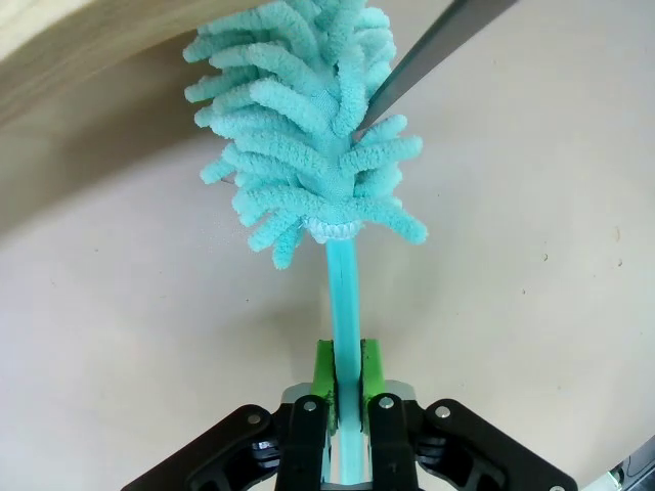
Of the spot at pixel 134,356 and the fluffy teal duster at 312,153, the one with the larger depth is the spot at pixel 134,356.
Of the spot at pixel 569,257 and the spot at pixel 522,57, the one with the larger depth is the spot at pixel 569,257.
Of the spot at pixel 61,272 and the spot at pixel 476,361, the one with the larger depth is the spot at pixel 476,361.
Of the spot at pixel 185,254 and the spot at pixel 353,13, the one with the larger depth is the spot at pixel 185,254.
